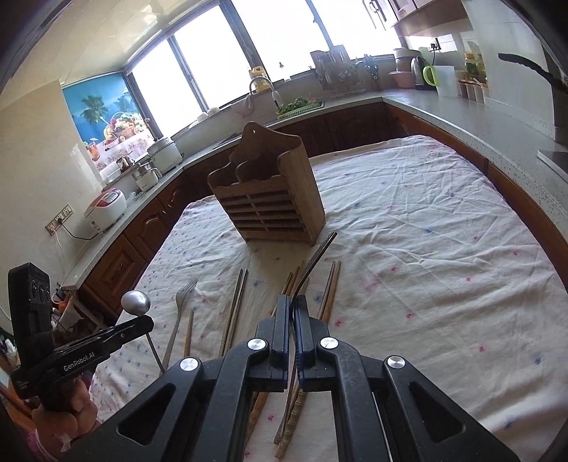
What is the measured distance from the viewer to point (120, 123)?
1440 millimetres

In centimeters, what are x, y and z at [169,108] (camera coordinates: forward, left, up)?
(175.4, 127.5, 145.2)

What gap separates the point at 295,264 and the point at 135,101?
2.673m

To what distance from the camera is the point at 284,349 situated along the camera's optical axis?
79 mm

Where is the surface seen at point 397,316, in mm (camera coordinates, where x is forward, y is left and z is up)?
(191, -109, -73)

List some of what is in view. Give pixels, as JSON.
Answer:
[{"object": "fork", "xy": [314, 261]}]

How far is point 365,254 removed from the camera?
268 mm

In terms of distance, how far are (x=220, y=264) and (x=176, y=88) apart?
90.05 inches

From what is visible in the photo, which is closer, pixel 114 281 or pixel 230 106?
pixel 114 281

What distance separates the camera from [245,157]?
0.336 m

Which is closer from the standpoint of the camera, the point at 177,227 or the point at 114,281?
the point at 177,227

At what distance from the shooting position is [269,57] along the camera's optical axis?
4.490 ft

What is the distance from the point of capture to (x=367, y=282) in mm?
235

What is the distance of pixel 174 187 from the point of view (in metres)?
1.347

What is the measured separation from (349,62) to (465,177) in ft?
4.550

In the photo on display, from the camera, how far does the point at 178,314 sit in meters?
0.312

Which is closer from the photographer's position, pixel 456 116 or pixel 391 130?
pixel 456 116

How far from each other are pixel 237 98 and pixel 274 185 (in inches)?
75.54
